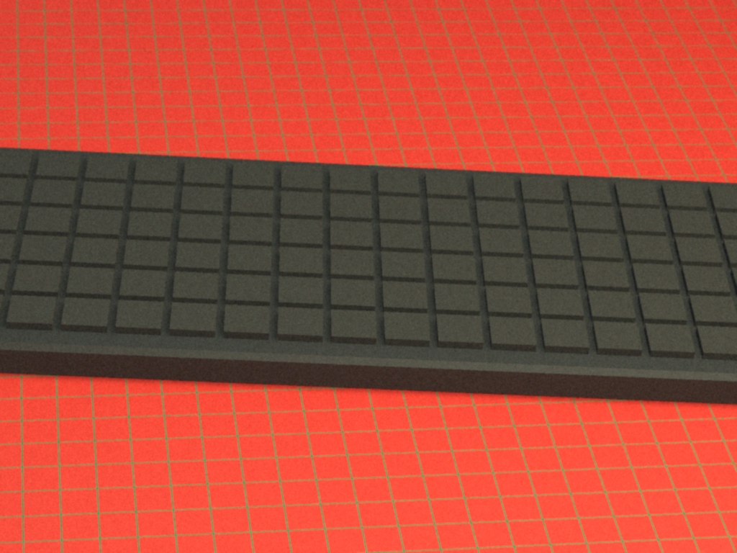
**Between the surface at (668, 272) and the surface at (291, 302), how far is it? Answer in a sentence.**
distance from the surface at (291, 302) to the surface at (668, 272) is roughly 14.5 centimeters

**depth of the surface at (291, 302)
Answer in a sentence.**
The camera is separated from the surface at (291, 302) by 75.7 centimeters.

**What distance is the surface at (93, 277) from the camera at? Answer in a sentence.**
The z-distance from the camera to the surface at (93, 277) is 76.1 centimeters.

